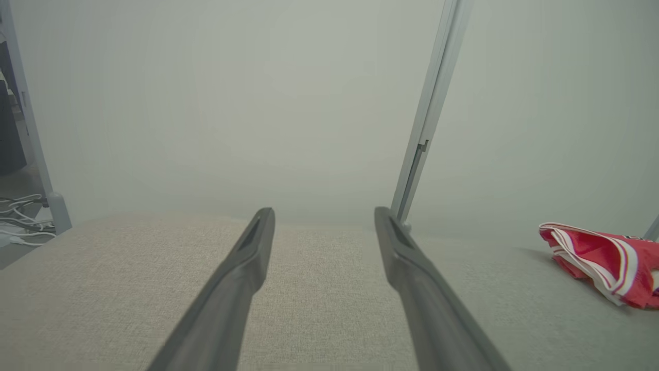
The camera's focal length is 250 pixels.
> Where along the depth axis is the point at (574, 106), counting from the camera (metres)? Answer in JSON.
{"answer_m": 0.692}
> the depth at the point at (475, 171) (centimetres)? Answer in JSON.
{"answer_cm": 75.5}
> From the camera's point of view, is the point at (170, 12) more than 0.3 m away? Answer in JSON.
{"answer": true}
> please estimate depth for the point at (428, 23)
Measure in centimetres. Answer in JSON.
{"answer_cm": 58.4}
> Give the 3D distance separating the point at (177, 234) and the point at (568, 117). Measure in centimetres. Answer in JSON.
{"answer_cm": 101.3}
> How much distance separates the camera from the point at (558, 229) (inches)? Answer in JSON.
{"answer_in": 17.5}
